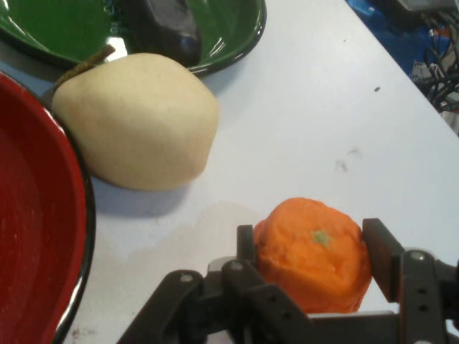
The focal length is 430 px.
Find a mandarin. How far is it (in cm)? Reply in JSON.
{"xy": [313, 254], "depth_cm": 16.3}
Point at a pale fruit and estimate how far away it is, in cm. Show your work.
Pixel: (137, 122)
Edges: (52, 103), (214, 135)
Span in pixels = sqrt((214 - 52)^2 + (135 - 103)^2) = 165 px
True span ≈ 8.8 cm
Distance = focal length * true span / span in pixels = 430 * 8.8 / 165 = 22.9 cm
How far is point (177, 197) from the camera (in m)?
0.261
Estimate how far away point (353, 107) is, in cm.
35.9
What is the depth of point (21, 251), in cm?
21.2
